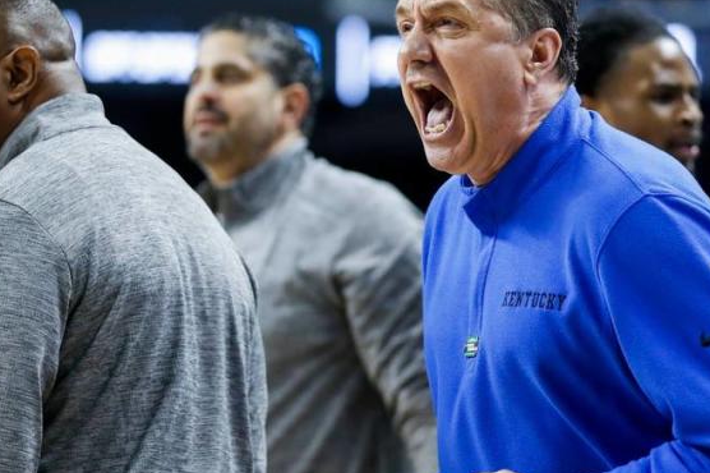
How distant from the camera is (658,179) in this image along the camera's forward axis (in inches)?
86.0

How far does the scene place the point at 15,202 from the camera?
7.50ft

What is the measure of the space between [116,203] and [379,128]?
1509 cm

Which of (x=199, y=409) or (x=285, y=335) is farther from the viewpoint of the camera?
(x=285, y=335)

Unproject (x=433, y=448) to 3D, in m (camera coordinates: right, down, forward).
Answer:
(0.16, 0.43, 3.33)

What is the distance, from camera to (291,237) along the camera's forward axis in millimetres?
3690

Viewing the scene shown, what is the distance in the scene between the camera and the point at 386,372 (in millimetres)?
3466

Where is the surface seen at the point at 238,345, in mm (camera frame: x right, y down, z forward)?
(-177, 166, 2526)

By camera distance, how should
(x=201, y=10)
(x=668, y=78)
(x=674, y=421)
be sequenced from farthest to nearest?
(x=201, y=10) > (x=668, y=78) > (x=674, y=421)

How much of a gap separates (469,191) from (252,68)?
61.3 inches

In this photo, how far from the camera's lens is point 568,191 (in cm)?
226

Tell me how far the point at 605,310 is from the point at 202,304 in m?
0.62

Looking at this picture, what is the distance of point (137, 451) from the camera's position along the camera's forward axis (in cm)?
233

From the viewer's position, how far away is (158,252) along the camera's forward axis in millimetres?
2380

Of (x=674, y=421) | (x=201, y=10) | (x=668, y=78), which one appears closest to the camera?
(x=674, y=421)

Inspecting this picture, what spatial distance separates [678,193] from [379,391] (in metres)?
1.47

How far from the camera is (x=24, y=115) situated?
8.32ft

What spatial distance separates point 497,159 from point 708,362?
501 mm

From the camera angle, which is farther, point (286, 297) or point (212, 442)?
point (286, 297)

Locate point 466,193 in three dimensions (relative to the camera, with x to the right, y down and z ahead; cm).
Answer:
(17, -7, 251)

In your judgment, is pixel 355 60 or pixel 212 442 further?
pixel 355 60

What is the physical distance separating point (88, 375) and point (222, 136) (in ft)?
5.36

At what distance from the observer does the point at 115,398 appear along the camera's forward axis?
2.33 m
